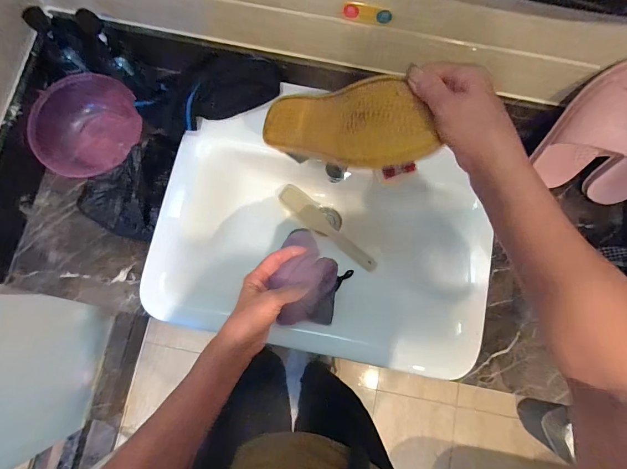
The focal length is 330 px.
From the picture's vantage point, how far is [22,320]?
72.8cm

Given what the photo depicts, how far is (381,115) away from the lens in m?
0.322

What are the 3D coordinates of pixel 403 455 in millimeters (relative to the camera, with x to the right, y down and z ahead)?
(277, 681, 1010)

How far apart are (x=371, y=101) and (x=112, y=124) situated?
50.4 cm

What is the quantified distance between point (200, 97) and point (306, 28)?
0.622ft

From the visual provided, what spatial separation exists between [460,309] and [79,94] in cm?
72.1

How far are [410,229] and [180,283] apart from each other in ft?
1.291

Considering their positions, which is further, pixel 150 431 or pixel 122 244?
pixel 122 244

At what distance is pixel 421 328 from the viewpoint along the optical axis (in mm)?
532

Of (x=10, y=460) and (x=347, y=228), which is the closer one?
(x=347, y=228)

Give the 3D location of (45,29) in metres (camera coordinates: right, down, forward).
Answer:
(-0.407, -0.311, 0.498)

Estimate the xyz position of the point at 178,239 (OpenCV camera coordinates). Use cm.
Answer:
(-21.4, 0.8, 52.0)

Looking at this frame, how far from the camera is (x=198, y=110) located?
503 mm

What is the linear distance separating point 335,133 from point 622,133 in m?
0.428

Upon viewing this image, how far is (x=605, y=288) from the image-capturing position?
25.3 centimetres

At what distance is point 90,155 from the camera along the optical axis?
583mm

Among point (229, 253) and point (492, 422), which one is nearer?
point (229, 253)

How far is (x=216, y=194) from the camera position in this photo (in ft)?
1.834

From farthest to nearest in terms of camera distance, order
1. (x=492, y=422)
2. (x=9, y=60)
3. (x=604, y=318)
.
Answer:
1. (x=492, y=422)
2. (x=9, y=60)
3. (x=604, y=318)

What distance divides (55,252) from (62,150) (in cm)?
17.8

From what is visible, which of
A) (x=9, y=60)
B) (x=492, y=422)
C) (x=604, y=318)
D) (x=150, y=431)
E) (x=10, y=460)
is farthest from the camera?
(x=492, y=422)

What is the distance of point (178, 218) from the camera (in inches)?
20.49

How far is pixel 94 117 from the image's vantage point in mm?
579
